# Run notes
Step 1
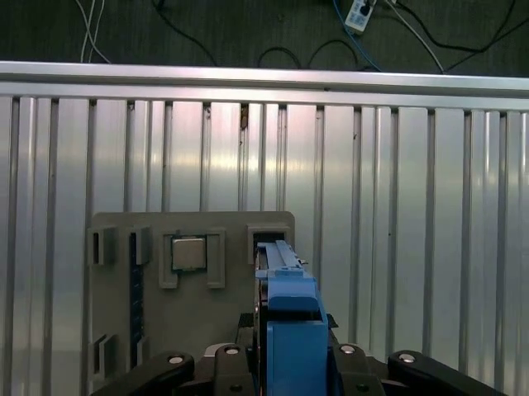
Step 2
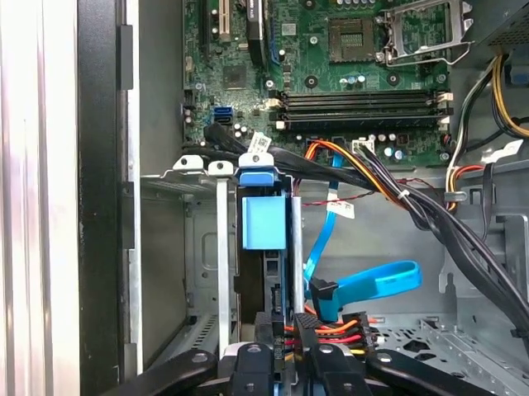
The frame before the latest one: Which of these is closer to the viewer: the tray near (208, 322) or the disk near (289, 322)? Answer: The disk.
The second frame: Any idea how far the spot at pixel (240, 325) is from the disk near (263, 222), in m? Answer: Approx. 0.05 metres.
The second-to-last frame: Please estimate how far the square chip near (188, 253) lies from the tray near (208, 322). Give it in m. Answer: Approx. 0.07 metres.
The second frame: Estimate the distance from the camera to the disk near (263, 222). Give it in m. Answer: Approx. 0.16 metres.
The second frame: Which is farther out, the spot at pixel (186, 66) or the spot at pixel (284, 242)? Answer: The spot at pixel (186, 66).
